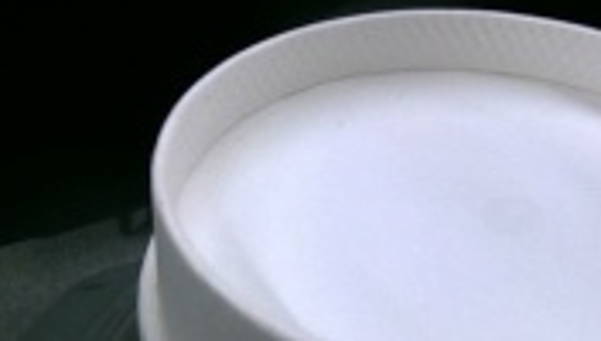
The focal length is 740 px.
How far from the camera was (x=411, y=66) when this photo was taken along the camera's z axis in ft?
0.33

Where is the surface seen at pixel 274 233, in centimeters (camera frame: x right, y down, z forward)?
(-0.2, 0.7, 7.6)

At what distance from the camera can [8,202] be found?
4.401 feet

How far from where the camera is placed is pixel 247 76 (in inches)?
3.53

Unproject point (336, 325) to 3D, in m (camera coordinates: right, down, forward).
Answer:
(0.003, 0.014, 0.067)

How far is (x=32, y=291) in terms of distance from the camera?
5.216 ft

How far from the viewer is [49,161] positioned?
1330mm

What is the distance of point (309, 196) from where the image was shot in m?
0.08

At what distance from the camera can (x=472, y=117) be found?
0.296 feet

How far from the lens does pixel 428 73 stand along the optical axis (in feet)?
0.32

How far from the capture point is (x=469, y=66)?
0.10m

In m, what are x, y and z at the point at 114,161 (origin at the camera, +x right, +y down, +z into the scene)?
(-0.332, -0.011, 1.382)
